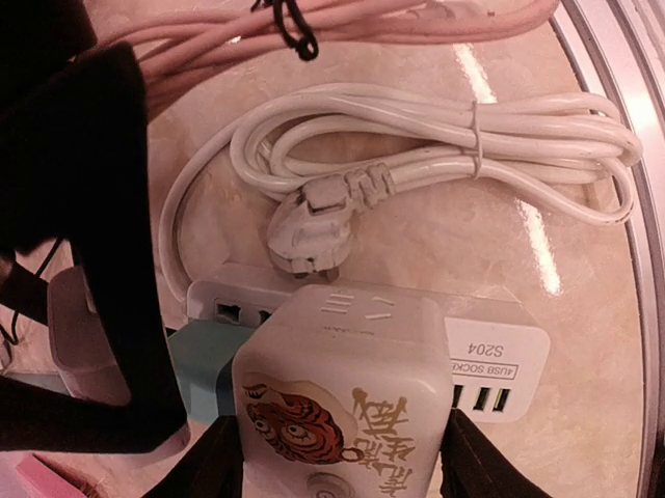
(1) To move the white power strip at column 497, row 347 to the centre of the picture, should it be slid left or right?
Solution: left
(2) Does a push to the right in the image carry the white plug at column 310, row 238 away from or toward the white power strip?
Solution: toward
